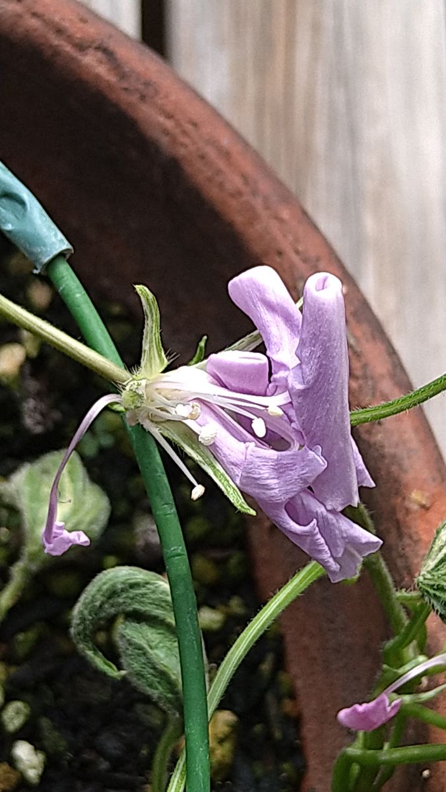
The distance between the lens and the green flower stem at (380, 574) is 26.9 centimetres.
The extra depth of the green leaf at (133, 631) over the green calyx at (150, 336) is 4.5 centimetres.
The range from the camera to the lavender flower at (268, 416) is 23.2 centimetres.
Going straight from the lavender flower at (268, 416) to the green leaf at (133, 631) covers 7.6 centimetres.
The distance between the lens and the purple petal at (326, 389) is 21.4 centimetres.
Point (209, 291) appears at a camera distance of 33.5 centimetres.
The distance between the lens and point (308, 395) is 21.7 centimetres.
